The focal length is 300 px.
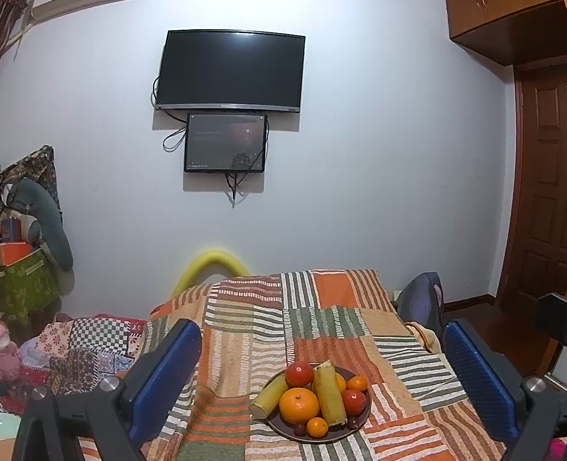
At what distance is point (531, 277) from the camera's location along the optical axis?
155.8 cm

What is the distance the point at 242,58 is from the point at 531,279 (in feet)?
7.764

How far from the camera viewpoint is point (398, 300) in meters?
1.657

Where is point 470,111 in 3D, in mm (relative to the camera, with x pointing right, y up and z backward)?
(1286, 863, -1649)

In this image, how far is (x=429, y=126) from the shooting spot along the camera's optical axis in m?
1.613

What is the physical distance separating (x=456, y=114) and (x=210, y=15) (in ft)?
5.476

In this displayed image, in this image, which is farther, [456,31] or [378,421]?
[456,31]

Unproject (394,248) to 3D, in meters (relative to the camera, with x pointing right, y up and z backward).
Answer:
(0.680, -0.113, -1.724)

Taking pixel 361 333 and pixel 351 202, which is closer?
pixel 361 333

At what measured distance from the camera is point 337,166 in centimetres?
155.9

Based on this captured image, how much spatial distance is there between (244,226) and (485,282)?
6.409 feet

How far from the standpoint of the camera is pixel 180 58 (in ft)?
4.023

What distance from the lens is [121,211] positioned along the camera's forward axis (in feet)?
4.546

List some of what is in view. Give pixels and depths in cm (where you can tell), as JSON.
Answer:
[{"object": "dark brown plate", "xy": [355, 427], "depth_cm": 38.3}, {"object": "yellow hoop", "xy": [211, 266]}, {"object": "grey backpack", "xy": [419, 302], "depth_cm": 152.9}, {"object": "wooden door", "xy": [553, 187], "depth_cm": 136.8}]

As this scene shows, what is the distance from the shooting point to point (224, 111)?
1350mm

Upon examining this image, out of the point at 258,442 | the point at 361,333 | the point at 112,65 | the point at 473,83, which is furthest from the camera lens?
the point at 473,83

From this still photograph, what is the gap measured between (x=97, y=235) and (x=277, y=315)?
1209 mm

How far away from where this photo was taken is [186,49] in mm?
1221
